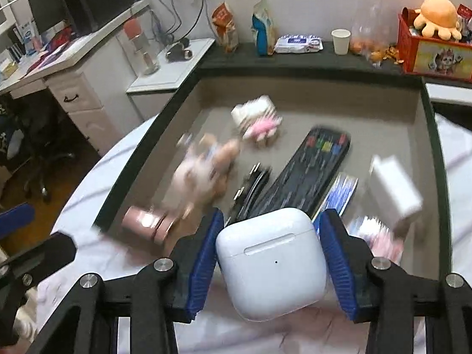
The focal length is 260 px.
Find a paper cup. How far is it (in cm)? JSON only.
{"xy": [341, 40], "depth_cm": 93.0}
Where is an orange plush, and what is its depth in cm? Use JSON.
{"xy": [439, 12], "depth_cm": 67.1}
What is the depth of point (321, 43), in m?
1.010
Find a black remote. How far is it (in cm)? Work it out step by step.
Position in the image: (303, 173)
Edges: (285, 165), (323, 194)
Span in pixels = sqrt((323 - 285)^2 + (194 - 165)^2) = 48 px
Physical span: about 4.5 cm
Depth = focal length * physical span / span in pixels = 260 * 4.5 / 48 = 24.4 cm
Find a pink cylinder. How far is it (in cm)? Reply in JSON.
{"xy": [148, 224], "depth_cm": 19.2}
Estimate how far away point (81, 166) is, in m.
1.380
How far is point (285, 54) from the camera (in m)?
1.014
